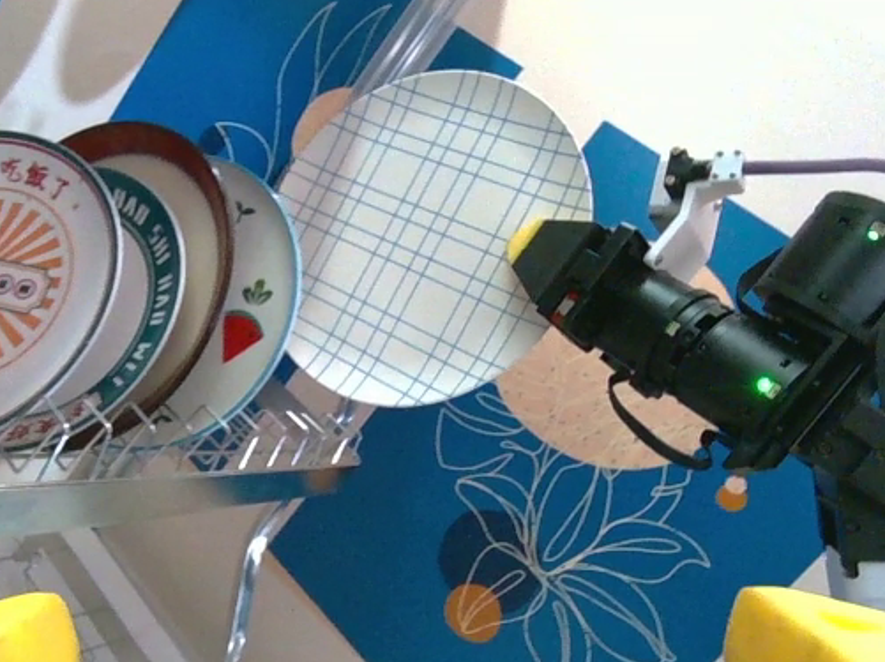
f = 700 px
Measured left/right from the fingertips, the strawberry plate at (x=239, y=361) sits 9.7 centimetres left.
